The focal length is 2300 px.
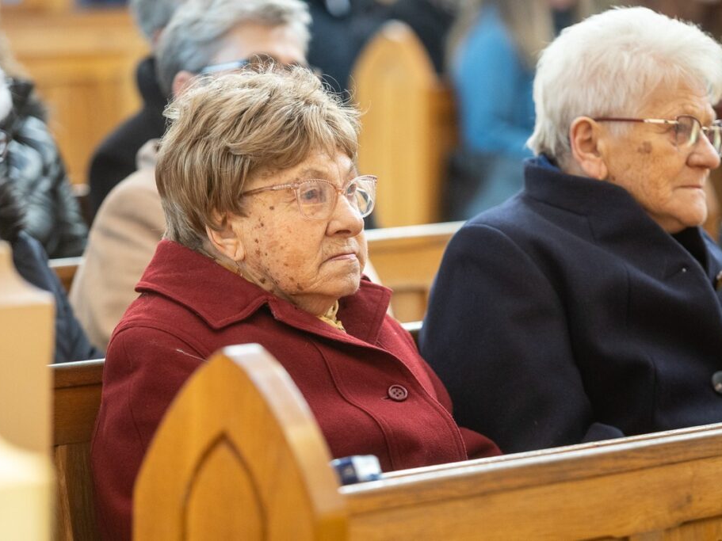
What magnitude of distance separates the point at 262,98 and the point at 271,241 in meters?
0.27

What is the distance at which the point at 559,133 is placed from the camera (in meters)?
5.52

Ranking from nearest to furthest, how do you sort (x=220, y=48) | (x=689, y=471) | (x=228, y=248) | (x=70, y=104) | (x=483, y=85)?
1. (x=689, y=471)
2. (x=228, y=248)
3. (x=220, y=48)
4. (x=483, y=85)
5. (x=70, y=104)

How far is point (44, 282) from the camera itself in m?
5.42

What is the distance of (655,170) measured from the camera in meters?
5.37

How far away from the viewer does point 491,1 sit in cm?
1122

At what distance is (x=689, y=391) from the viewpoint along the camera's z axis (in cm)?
519

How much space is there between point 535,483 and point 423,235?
3.95m

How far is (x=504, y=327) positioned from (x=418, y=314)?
2.55 meters

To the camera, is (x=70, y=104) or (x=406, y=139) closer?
(x=406, y=139)

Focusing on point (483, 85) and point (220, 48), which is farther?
point (483, 85)

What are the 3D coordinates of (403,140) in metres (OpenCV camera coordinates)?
(0.22, -0.69, 12.21)

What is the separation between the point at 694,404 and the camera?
5.19 m

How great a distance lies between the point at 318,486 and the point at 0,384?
413 mm

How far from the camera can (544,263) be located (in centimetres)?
512

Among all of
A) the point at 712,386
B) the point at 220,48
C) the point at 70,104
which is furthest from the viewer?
the point at 70,104

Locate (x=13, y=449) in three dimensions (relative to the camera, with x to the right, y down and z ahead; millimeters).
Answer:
(-408, 210, 2703)

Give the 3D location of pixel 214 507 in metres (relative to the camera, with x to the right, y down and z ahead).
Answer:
(-0.19, 0.31, 3.00)

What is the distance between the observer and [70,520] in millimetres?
4347

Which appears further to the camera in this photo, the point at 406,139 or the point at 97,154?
the point at 406,139

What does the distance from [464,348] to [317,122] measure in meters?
0.88

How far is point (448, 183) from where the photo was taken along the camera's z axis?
1215 cm

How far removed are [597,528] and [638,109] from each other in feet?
6.83
